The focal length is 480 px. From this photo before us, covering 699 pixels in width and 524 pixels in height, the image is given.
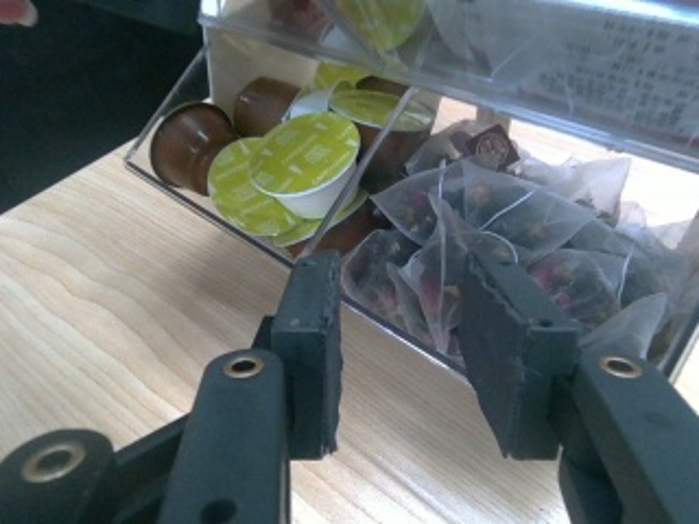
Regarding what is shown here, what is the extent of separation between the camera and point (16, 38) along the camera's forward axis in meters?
0.861

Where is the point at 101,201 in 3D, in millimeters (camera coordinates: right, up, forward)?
(-187, 45, 362)

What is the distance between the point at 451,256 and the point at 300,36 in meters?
0.127

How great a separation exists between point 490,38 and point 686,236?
0.406 ft

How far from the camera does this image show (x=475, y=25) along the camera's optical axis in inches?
5.68

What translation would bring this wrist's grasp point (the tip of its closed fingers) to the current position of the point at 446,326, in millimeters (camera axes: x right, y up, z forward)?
(22, -16, 54)

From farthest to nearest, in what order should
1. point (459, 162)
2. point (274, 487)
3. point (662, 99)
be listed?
1. point (459, 162)
2. point (662, 99)
3. point (274, 487)

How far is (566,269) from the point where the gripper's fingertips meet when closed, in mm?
97

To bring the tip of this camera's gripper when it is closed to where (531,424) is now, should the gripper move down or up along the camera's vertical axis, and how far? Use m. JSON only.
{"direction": "down", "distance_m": 0.020}

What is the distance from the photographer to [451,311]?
169mm

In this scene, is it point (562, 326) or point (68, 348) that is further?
point (68, 348)

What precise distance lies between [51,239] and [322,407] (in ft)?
1.098

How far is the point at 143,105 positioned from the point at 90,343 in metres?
0.953

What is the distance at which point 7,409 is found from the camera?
0.248 meters

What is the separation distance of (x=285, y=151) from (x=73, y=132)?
983mm

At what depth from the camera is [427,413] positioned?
22.5cm

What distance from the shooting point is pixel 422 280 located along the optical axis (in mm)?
187

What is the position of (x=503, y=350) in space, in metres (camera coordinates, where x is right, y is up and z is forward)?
(0.026, -0.015, 0.079)

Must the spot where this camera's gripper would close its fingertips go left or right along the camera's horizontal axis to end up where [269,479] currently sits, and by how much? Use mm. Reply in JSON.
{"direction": "left", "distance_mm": 20}

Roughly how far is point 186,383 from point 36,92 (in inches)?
36.79

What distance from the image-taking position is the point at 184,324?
275 mm

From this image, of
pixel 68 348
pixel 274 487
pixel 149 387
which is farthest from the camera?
pixel 68 348

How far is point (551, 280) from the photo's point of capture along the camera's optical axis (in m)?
0.180

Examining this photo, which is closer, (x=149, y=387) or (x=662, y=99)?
(x=662, y=99)

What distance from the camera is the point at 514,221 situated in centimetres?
19.0

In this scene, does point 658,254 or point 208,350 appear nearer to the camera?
point 658,254

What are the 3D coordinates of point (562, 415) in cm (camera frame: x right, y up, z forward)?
(3.3, -2.4, 7.2)
